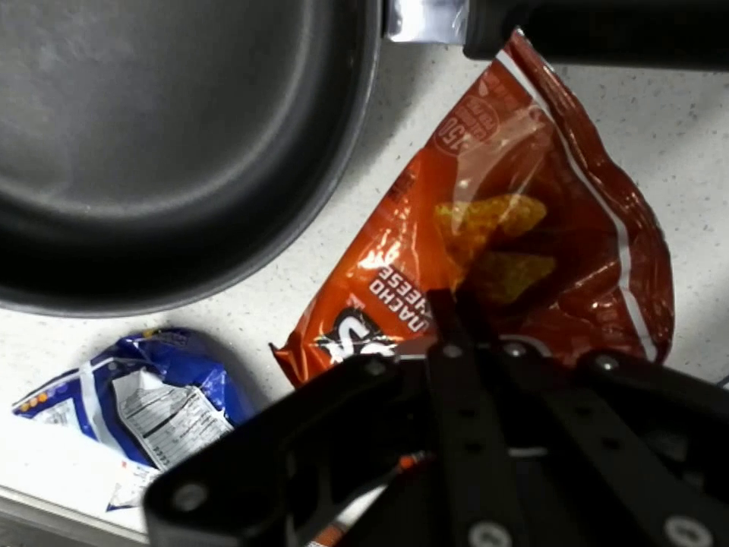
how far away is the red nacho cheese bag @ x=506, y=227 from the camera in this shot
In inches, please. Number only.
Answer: 6.2
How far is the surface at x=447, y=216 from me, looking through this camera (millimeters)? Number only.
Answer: 160
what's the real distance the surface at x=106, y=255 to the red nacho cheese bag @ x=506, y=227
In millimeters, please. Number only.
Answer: 231
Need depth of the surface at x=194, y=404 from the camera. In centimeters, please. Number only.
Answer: 35.4
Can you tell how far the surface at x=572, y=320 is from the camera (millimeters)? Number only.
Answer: 157
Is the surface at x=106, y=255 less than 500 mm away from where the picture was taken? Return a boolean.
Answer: true
